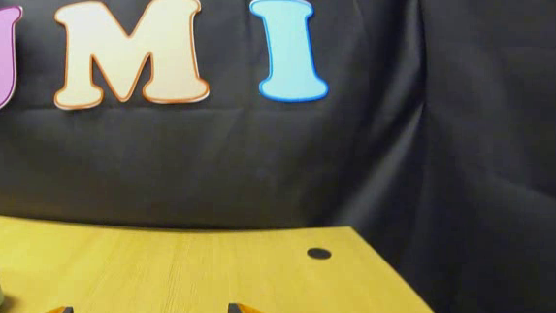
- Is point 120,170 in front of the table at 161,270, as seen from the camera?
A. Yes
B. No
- B
